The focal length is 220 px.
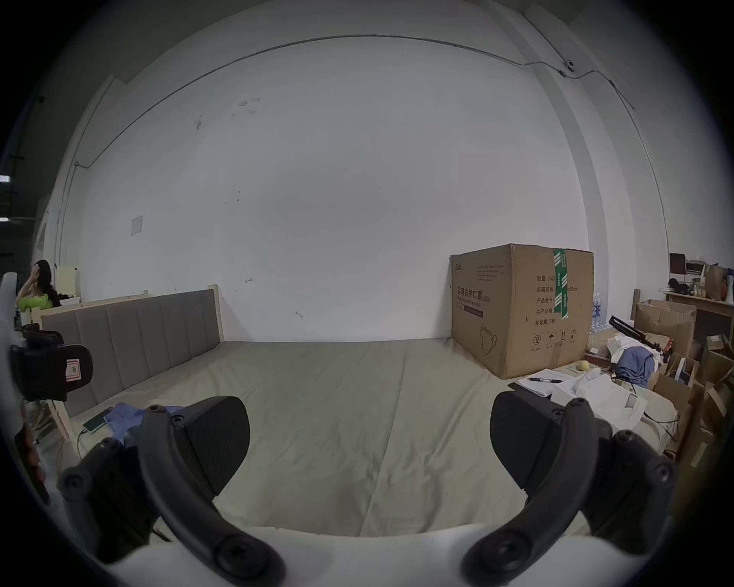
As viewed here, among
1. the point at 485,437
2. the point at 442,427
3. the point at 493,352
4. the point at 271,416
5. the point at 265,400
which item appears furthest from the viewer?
the point at 493,352

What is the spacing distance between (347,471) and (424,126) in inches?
69.00

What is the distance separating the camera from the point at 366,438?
17.81 inches

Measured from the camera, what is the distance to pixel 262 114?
115.1cm

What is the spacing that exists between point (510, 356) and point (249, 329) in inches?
56.54

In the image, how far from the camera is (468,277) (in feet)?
3.30

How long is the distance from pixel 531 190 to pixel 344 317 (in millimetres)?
1598

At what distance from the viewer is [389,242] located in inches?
48.73

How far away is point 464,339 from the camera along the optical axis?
106.5cm

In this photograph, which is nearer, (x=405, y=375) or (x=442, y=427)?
(x=442, y=427)

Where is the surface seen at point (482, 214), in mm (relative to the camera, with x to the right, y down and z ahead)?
(737, -509, 1205)

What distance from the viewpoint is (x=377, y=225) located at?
1.23 metres

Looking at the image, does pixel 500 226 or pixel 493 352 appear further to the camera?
pixel 500 226

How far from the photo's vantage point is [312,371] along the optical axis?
2.766 ft

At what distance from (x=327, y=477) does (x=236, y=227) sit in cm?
143.5

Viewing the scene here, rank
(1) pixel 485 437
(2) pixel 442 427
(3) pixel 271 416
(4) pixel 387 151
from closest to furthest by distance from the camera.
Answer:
(1) pixel 485 437 → (2) pixel 442 427 → (3) pixel 271 416 → (4) pixel 387 151

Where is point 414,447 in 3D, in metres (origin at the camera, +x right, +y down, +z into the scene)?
(0.110, 0.349, 0.408)

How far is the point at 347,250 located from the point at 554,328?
43.91 inches

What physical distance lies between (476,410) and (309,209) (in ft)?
4.21

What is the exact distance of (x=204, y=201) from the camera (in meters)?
1.21

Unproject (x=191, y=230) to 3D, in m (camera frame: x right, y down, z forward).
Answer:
(-1.296, -0.469, 1.225)

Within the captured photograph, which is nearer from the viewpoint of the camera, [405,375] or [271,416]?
[271,416]

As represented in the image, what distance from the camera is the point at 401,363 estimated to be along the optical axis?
0.92 m
